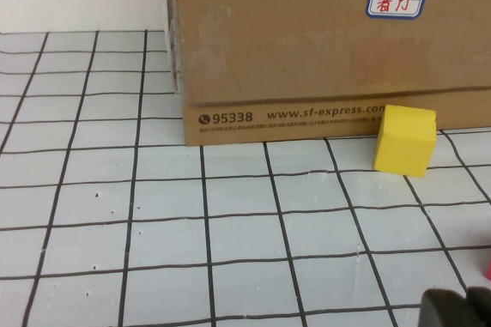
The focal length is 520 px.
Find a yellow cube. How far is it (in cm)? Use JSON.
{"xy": [405, 139], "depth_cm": 35.5}
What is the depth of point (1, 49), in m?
0.498
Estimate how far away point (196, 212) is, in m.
0.339
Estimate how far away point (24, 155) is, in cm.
37.7
